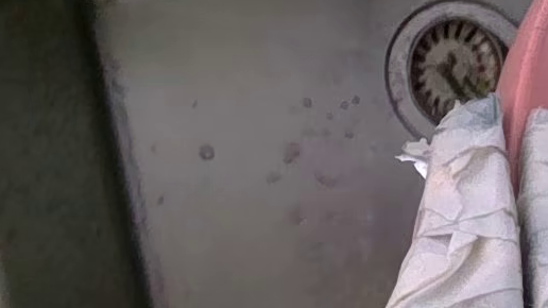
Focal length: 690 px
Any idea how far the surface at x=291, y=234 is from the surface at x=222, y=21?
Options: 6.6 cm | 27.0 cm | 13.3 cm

13.3 cm

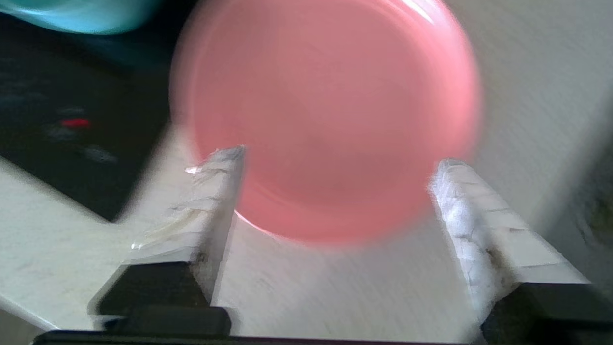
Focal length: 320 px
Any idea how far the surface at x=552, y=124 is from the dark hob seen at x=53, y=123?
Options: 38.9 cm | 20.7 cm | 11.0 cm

38.9 cm

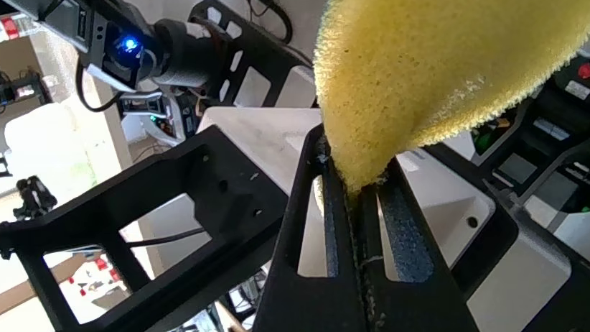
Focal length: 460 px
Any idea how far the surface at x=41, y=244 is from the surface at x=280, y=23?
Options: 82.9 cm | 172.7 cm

172.7 cm

